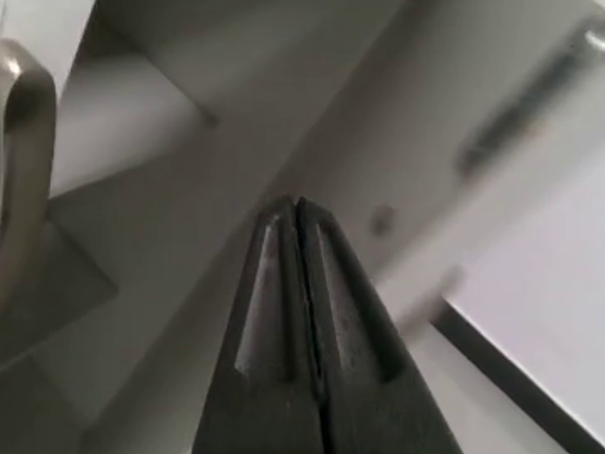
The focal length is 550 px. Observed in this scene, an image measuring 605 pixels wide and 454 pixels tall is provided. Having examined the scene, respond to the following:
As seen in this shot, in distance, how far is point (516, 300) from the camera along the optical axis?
1.06 m

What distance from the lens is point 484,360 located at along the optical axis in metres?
1.09

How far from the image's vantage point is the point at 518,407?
110.3 cm

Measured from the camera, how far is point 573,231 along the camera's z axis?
3.363 ft

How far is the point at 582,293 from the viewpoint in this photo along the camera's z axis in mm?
1053

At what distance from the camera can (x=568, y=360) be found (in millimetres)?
1043

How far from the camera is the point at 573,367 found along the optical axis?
1041 millimetres

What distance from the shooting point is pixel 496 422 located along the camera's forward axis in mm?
1050
